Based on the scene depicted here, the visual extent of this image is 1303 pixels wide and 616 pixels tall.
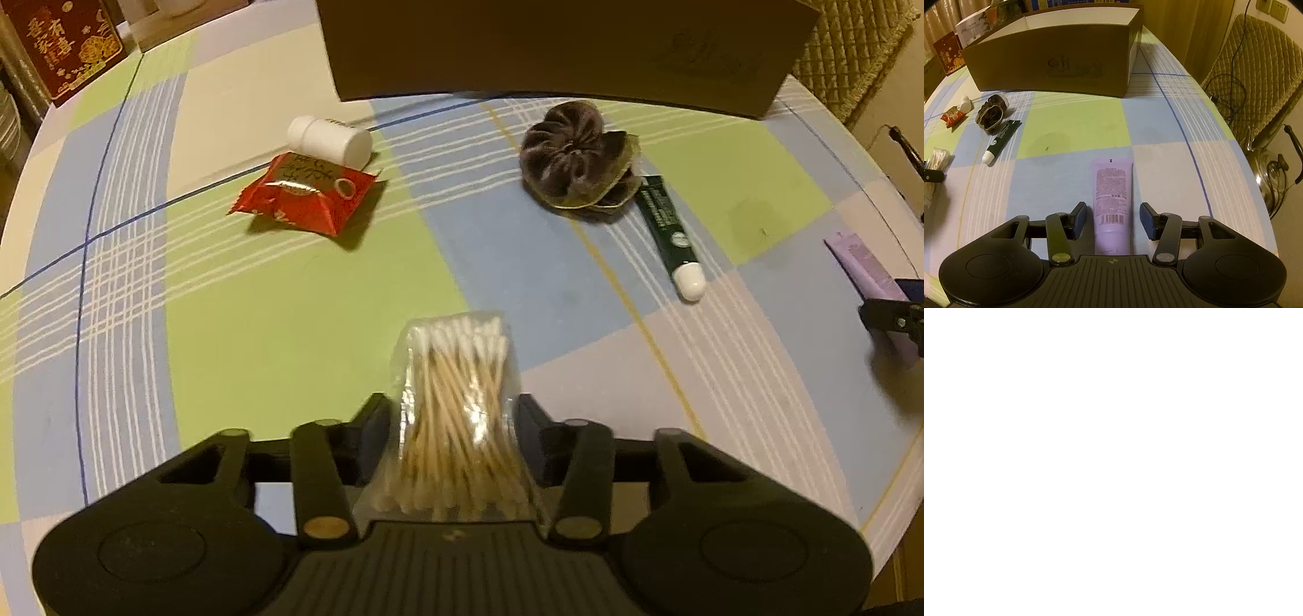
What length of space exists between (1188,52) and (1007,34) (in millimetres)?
773

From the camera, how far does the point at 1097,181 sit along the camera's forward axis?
0.529 feet

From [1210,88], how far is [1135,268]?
916 millimetres

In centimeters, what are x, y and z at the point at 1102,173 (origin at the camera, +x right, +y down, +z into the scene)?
(-0.9, 0.9, 17.2)

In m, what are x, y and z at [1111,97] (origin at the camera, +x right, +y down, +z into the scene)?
(-0.002, -0.105, 0.265)

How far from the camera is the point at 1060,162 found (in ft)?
0.657

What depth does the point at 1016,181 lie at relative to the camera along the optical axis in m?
0.186

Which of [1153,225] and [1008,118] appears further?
[1008,118]

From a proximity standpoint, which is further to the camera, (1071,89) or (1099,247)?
(1071,89)

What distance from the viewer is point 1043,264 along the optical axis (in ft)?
0.181

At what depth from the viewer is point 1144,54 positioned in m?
0.354

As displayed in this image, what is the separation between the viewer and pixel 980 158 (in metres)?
0.204

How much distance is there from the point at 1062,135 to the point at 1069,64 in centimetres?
10.8

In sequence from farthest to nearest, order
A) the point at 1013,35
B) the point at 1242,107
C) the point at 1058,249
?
the point at 1242,107 > the point at 1013,35 > the point at 1058,249

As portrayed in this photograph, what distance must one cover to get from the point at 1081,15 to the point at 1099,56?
0.874 ft

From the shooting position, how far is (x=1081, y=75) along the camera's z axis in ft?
0.780

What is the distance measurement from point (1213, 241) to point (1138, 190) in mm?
122

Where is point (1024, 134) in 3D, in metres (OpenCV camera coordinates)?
(-0.124, -0.041, 0.224)

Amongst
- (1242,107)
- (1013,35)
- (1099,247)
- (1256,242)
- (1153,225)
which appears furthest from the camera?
(1242,107)

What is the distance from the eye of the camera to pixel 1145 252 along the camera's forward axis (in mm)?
148

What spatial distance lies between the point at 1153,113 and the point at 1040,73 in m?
0.192

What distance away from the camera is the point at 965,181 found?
18.4 centimetres

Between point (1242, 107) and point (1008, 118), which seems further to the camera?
point (1242, 107)
